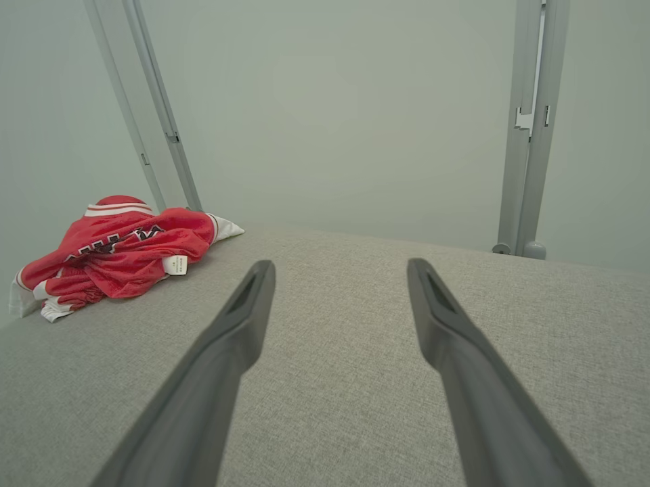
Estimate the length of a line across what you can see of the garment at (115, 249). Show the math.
True size ≈ 27.7 cm
Edges: (10, 300), (196, 211)
Size in pixels = √((196 − 10)² + (300 − 211)²) = 206 px
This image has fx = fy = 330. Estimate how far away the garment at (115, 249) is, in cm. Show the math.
Distance from the camera = focal length × true size / size in pixels = 330 × 27.7 / 206 = 44.4 cm
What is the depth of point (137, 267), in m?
0.43
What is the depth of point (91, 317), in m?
0.41
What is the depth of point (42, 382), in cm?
32.1
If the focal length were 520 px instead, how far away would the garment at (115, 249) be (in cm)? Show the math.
Distance from the camera = focal length × true size / size in pixels = 520 × 27.7 / 206 = 69.9 cm
